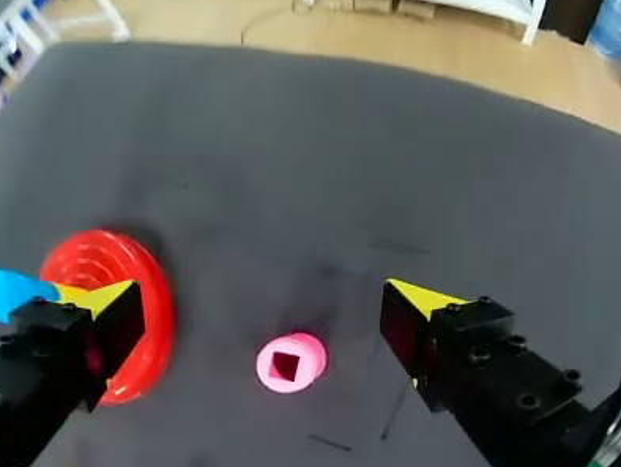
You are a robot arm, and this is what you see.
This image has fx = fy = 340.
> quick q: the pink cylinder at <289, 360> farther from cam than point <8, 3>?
no
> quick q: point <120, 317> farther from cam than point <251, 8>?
no
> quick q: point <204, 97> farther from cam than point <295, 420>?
yes
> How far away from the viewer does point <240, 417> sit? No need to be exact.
Close to 9in.
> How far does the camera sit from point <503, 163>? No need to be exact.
It's about 10in away.
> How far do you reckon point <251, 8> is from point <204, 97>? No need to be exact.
About 57in, straight-line.
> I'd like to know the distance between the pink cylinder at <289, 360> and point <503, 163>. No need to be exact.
Roughly 9in in a straight line.
